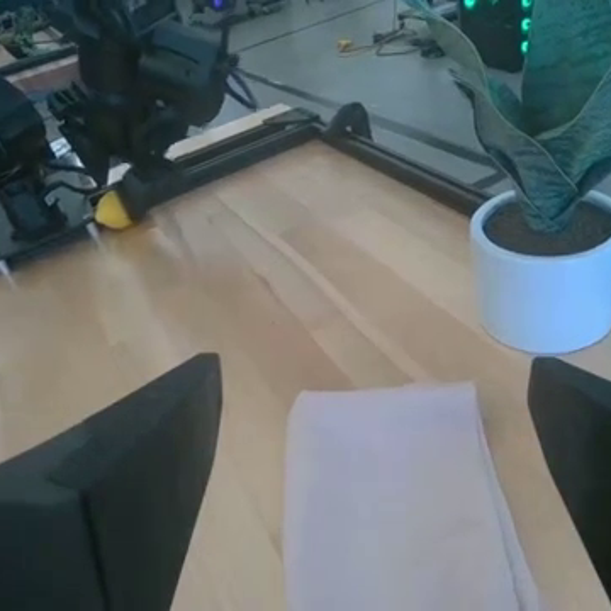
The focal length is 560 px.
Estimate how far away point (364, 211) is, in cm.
56.0
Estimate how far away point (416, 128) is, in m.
2.610
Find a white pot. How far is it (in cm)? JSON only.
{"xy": [555, 255], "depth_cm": 33.0}
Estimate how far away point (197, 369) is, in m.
0.104
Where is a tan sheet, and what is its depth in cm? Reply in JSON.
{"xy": [394, 474], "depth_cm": 30.0}
